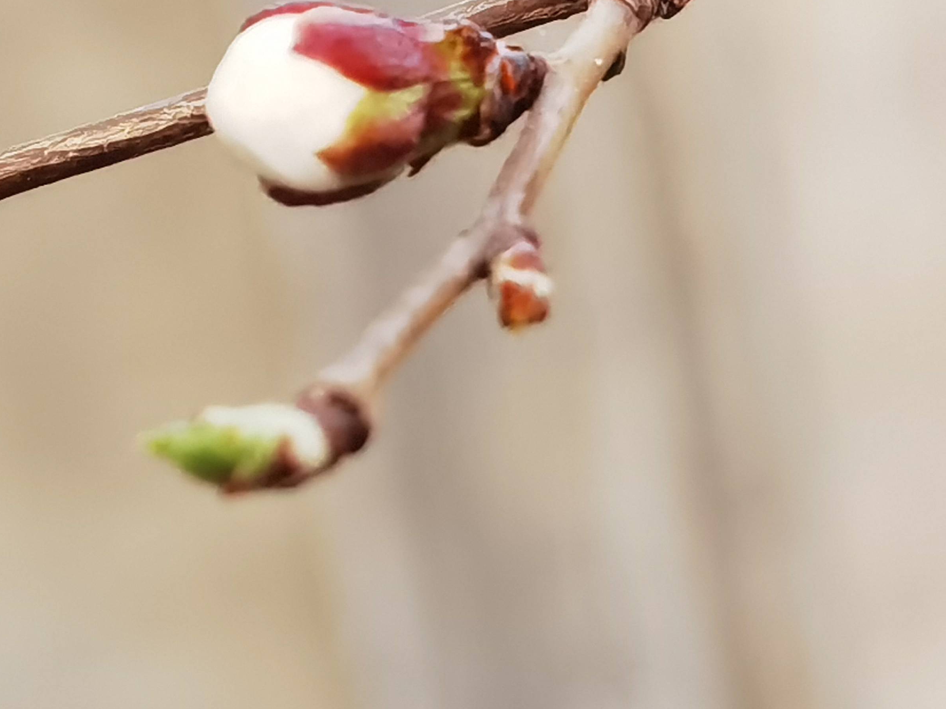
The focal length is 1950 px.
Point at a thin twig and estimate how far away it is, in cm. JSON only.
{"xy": [508, 187], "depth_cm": 6.9}
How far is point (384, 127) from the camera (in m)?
0.080
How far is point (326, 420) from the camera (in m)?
0.059
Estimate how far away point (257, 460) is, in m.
0.058
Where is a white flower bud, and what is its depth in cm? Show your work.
Pixel: (358, 94)
Edge pixels: (205, 110), (539, 78)
Span in pixels = sqrt((539 - 205)^2 + (110 - 78)^2) = 336 px
Physical span: about 1.4 cm
Distance = focal length * physical span / span in pixels = 1950 * 1.4 / 336 = 8.1 cm
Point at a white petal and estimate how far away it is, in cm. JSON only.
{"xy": [280, 106], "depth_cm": 7.9}
